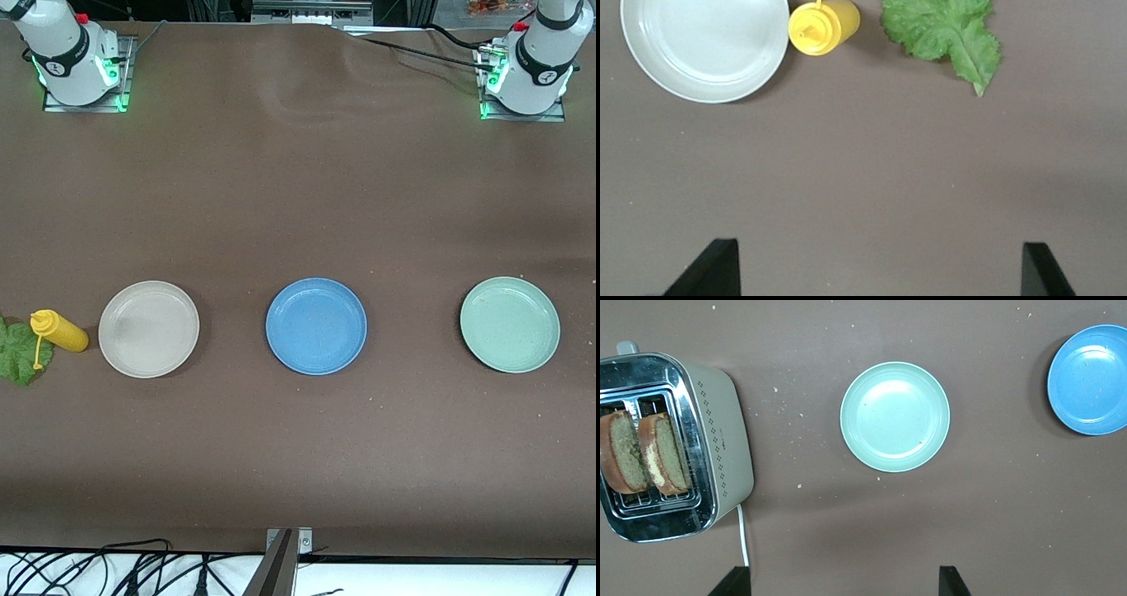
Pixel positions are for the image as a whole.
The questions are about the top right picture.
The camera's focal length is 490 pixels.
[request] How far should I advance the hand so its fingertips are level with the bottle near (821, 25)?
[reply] 26.4 centimeters.
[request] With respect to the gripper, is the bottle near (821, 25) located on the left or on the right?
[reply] Left.
